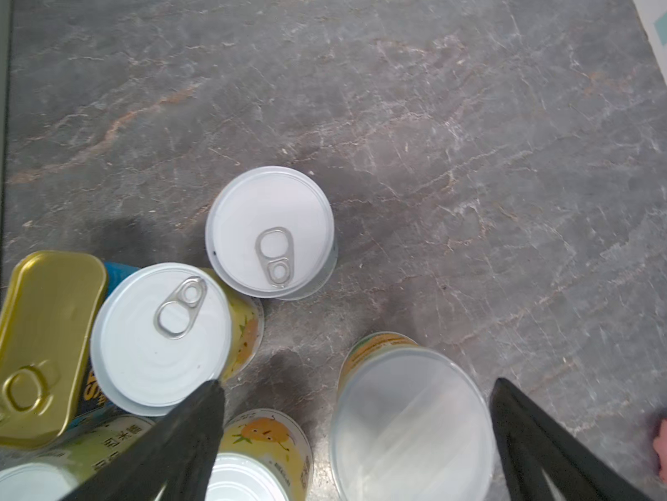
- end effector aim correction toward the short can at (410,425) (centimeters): right 2, down 3
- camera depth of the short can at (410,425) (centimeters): 12
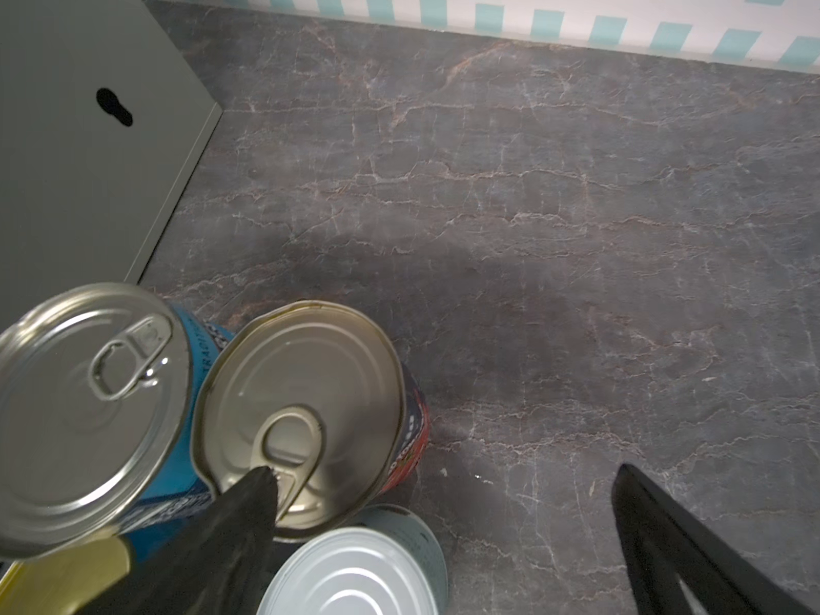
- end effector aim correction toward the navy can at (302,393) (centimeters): left 5, up 0
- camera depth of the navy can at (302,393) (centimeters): 12
